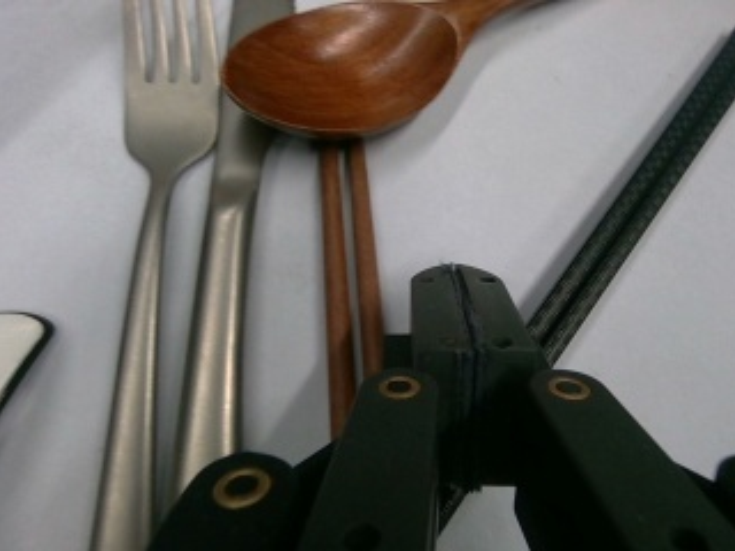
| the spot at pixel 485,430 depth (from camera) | 3 inches. |
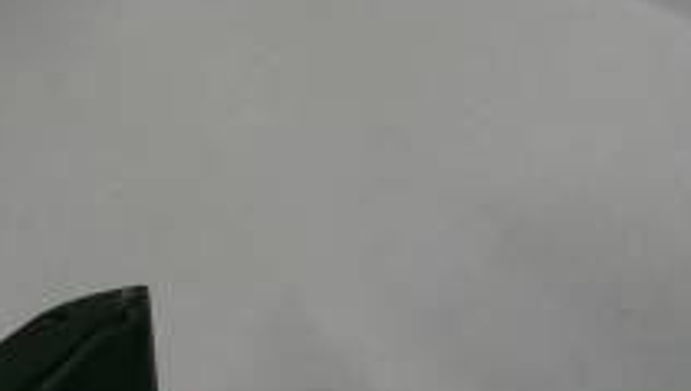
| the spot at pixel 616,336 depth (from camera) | 5 inches. |
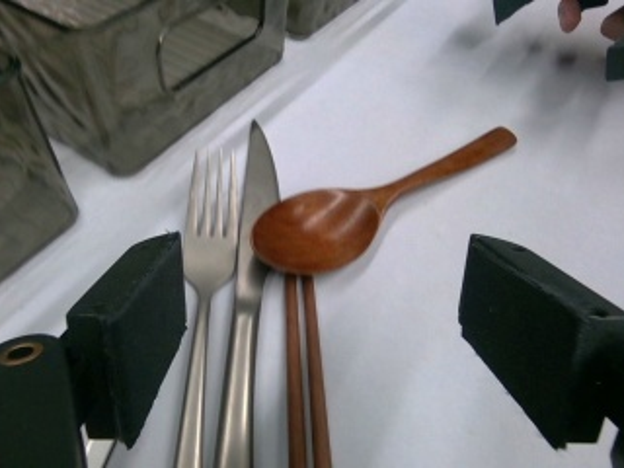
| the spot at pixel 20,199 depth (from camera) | 6 inches. |
